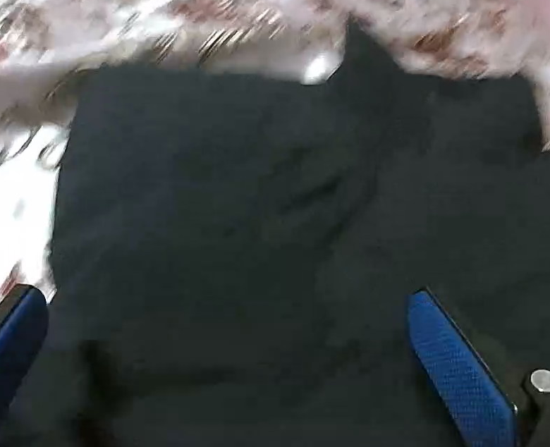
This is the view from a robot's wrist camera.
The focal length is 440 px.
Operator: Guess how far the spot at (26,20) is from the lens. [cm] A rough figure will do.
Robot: 29 cm.
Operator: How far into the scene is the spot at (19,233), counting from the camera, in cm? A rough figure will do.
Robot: 20 cm.
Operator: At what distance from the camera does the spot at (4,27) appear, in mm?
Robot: 270 mm.
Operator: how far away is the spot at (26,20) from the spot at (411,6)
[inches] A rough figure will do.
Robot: 34 in.
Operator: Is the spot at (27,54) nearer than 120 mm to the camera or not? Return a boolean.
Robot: False
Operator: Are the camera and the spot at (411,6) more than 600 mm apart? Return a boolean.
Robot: True
